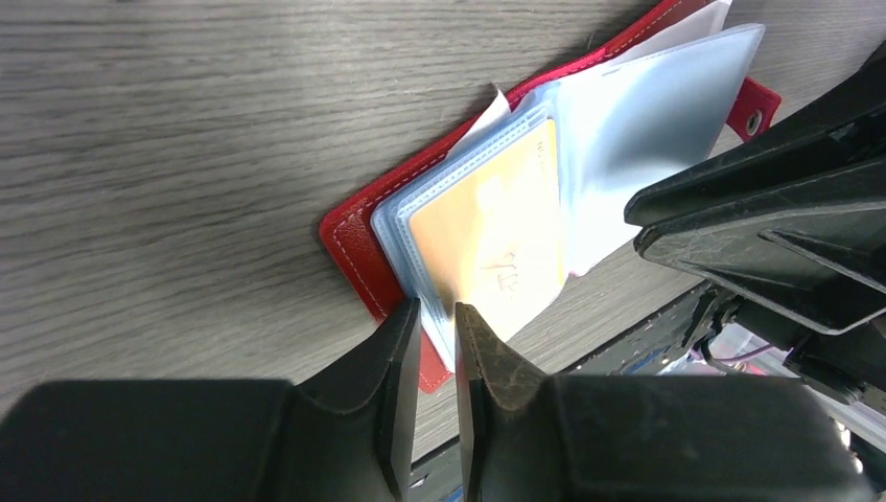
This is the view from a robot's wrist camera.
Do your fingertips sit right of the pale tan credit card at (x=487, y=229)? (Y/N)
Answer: N
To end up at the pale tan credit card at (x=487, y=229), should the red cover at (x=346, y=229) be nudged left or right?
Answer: right
